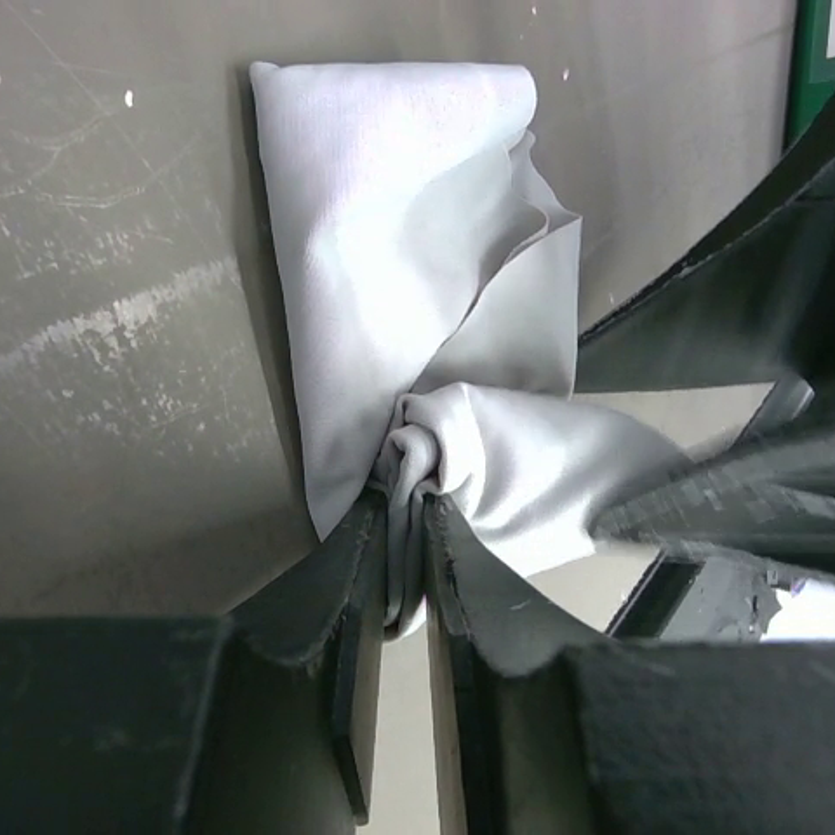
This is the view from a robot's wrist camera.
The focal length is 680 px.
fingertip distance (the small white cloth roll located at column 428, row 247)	2.2 inches
